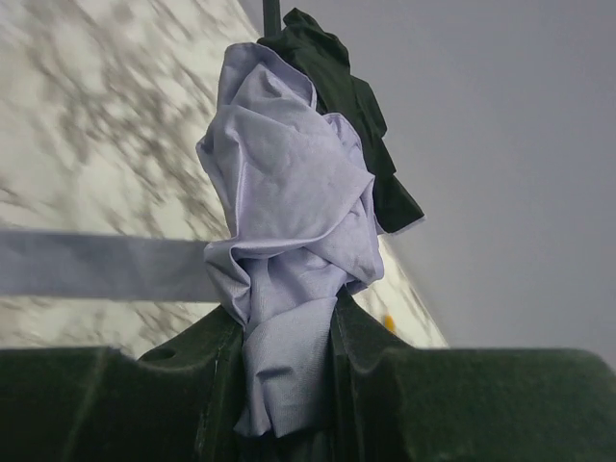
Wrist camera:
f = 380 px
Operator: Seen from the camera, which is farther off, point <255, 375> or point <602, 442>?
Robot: point <255, 375>
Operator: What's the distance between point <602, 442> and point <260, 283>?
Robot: 8.1cm
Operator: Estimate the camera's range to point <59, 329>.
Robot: 33.3cm
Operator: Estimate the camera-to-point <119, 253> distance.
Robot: 17.3cm
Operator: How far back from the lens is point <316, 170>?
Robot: 11.0cm
